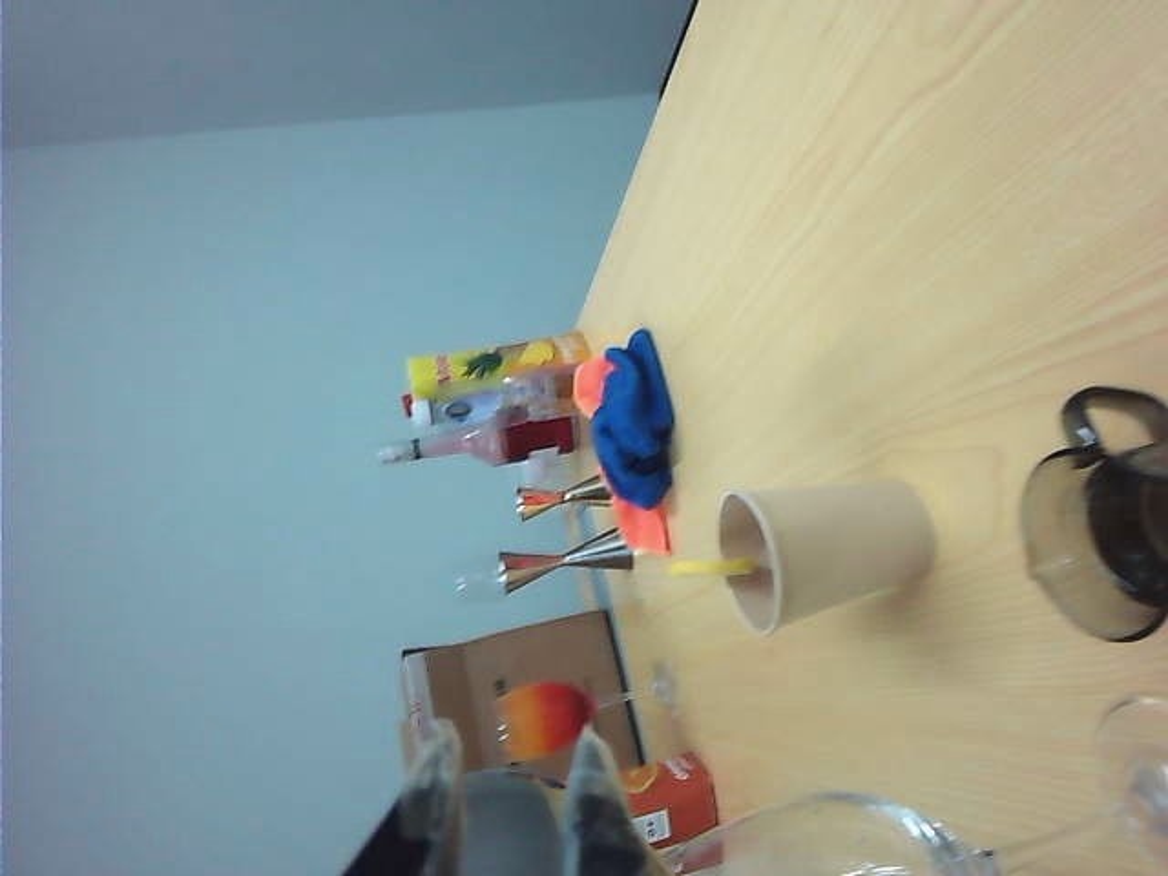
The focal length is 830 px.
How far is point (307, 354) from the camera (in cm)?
213.2
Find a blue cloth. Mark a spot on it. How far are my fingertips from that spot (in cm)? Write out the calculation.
Where the fingertips would meet: pixel (516, 758), depth ≈ 9.6 cm
Blue cloth: pixel (634, 415), depth ≈ 78.7 cm
Ahead = object depth - fingertip depth = 78.7 - 9.6 = 69.1 cm
Right of the fingertips ≈ 4.7 cm
Down from the fingertips ≈ -5.7 cm
Straight-line distance = √(ahead² + right² + down²) = √(69.1² + 4.7² + (-5.7)²) = 69.5 cm
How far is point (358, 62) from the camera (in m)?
2.211
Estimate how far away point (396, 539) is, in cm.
203.0
